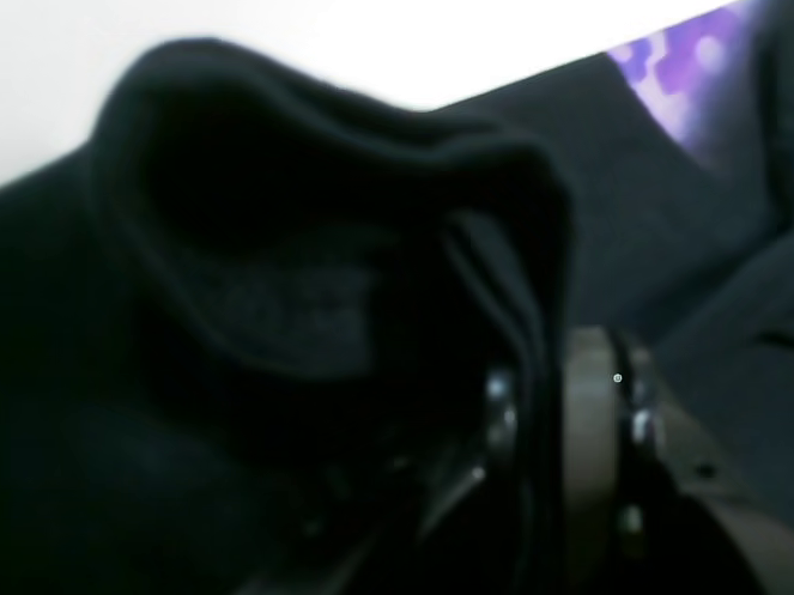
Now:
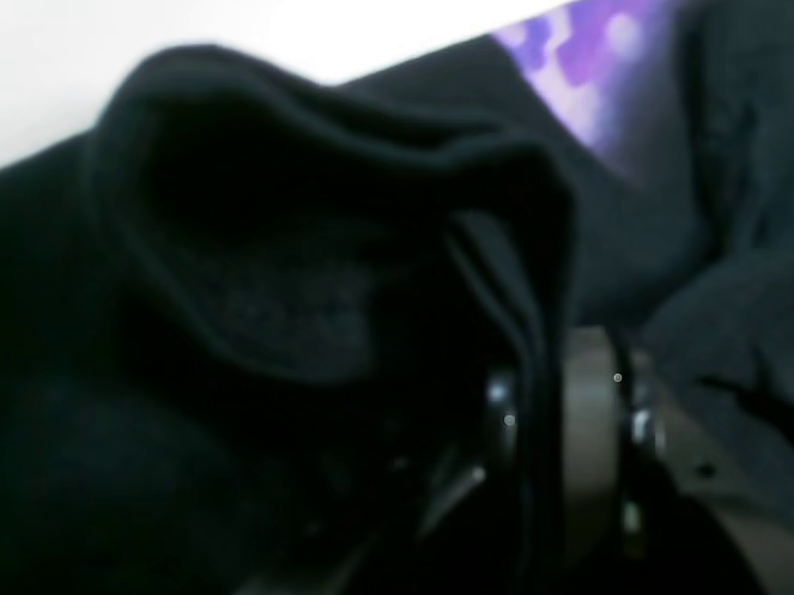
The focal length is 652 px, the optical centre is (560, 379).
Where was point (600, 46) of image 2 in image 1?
[690, 62]
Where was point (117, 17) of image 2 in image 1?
[334, 45]
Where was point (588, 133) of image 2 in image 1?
[678, 132]
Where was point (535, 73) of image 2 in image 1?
[638, 83]
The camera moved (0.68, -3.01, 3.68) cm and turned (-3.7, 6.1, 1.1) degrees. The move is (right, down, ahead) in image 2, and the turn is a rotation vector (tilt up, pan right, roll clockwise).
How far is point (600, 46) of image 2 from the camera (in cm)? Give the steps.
Same point in image 1: (690, 62)
Lens distortion: small
With the camera's turn undone = (690, 62) rotated by (3.7, -6.1, -1.1) degrees = (616, 12)
Disparity in y = 12 - 46 = -34 px
Pixels from centre = 12 - 379 = -367 px
Depth = (focal length × move down - pixels from centre × move ahead) / disparity = (652 × (-3.01) - (-367) × 3.68) / (-34) = (-1962.52 - (-1350.56)) / (-34) = -611.96 / (-34) = 18.0 cm
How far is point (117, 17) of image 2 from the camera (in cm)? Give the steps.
Same point in image 1: (334, 45)
Lens distortion: small
With the camera's turn undone = (334, 45) rotated by (3.7, -6.1, -1.1) degrees = (235, -22)
Disparity in x = 235 - 117 = 118 px
Pixels from centre = 235 - 560 = -325 px
Depth = (focal length × move right - pixels from centre × move ahead) / disparity = (652 × 0.68 - (-325) × 3.68) / 118 = (443.36 - (-1196)) / 118 = 1639.36 / 118 = 13.9 cm
